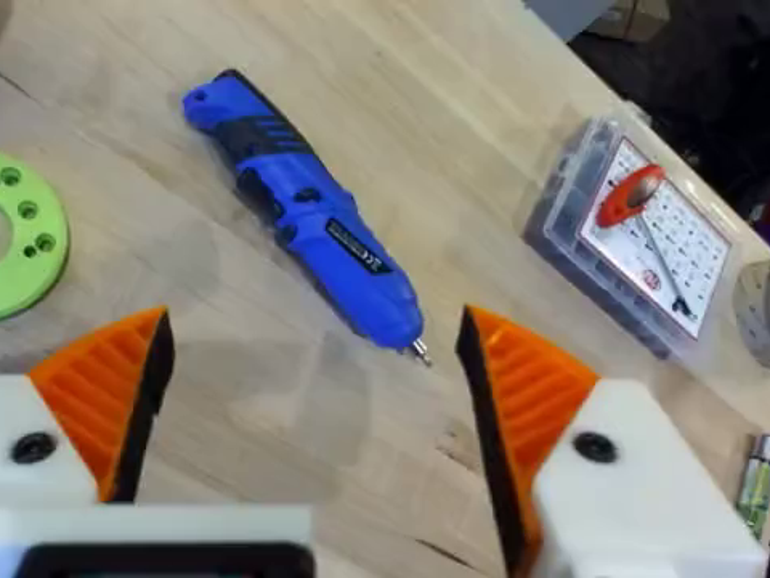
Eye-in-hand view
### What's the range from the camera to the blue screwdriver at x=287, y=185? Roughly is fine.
35 cm

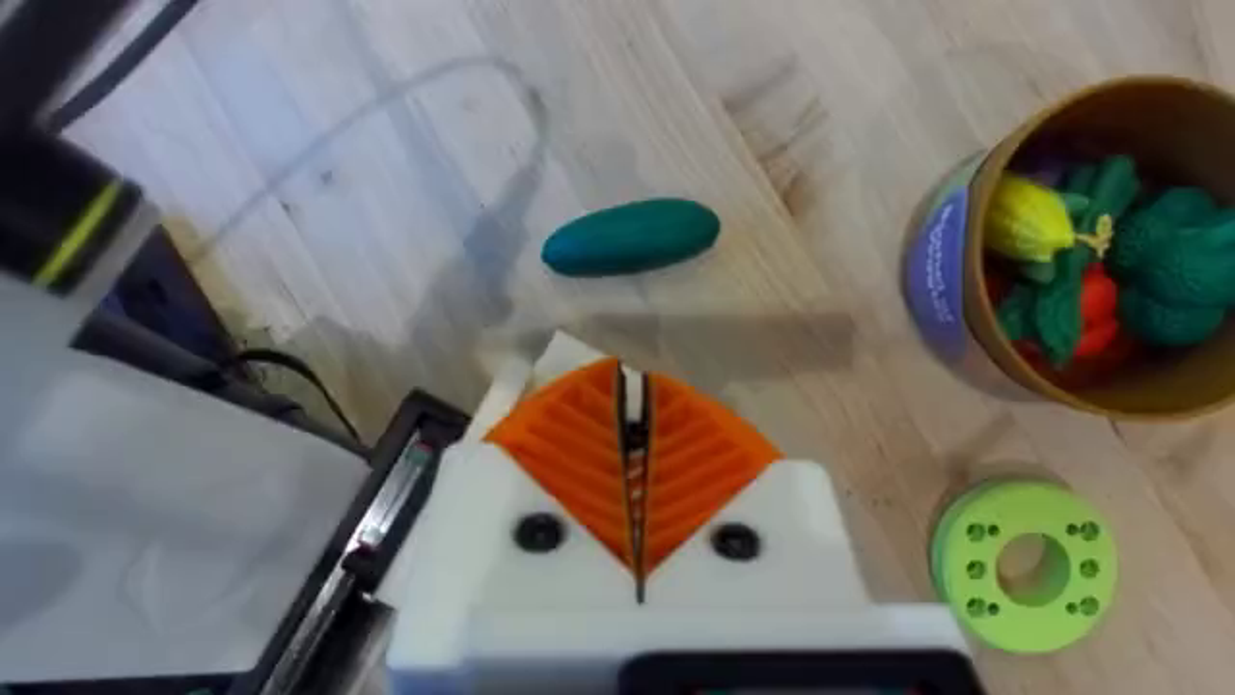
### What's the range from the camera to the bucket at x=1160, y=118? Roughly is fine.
30 cm

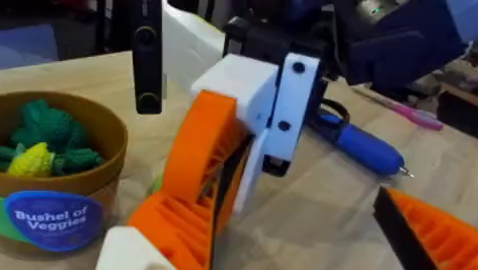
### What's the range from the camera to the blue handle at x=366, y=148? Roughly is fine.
58 cm

